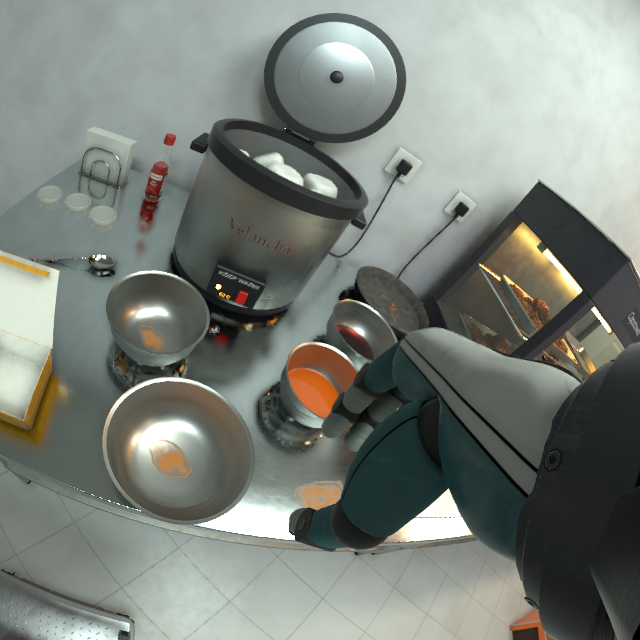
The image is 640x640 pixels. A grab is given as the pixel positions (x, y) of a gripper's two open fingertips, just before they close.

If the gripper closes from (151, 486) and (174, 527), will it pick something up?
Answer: No

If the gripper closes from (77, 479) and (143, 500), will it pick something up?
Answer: No

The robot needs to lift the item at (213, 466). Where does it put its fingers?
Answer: [[94, 419], [155, 439]]

